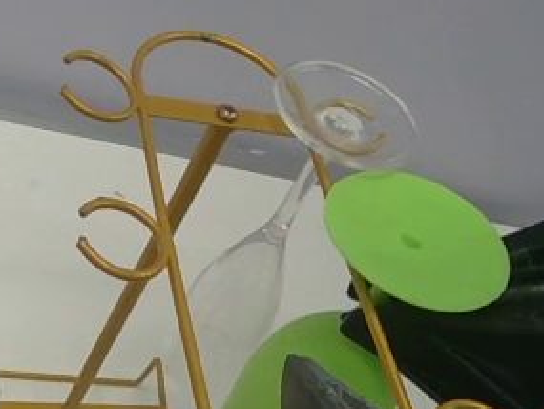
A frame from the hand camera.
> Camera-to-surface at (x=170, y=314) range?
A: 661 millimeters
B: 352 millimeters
A
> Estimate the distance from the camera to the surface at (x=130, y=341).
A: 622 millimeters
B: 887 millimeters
A
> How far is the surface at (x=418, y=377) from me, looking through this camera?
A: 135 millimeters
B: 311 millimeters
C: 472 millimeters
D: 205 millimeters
B
